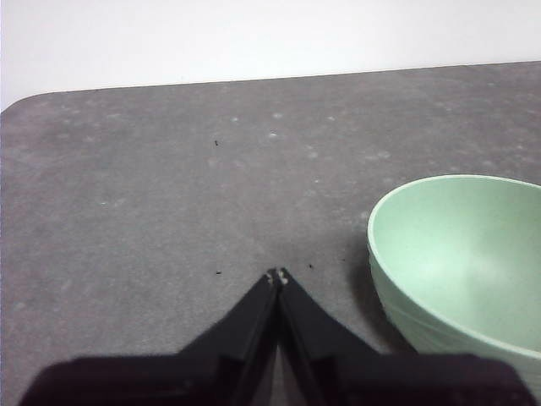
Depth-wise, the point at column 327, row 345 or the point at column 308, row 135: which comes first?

The point at column 327, row 345

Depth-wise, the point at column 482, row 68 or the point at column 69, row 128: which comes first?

The point at column 69, row 128

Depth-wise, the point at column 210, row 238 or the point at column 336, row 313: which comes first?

The point at column 336, row 313

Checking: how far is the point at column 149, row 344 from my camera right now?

251 mm

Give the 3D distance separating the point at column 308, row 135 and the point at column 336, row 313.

310 mm

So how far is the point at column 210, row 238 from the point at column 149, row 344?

112 mm

